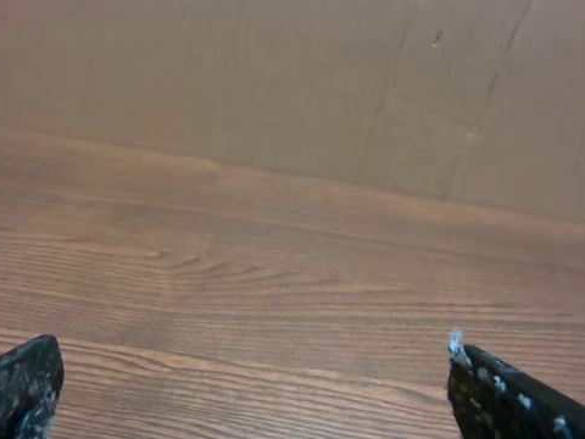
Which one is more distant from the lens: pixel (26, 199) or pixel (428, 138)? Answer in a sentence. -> Pixel (428, 138) is further.
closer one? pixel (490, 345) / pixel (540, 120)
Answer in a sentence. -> The nearer one is pixel (490, 345).
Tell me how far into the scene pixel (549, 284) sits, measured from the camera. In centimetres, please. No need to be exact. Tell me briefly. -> Around 49 centimetres.
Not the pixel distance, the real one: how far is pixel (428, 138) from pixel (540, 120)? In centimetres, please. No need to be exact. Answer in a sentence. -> The distance is about 16 centimetres.
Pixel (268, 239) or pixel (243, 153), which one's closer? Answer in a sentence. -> Pixel (268, 239) is closer to the camera.
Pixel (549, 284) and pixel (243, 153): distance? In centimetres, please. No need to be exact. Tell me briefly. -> Roughly 43 centimetres in a straight line.
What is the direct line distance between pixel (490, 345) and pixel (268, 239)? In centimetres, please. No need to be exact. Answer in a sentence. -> I'd say 24 centimetres.
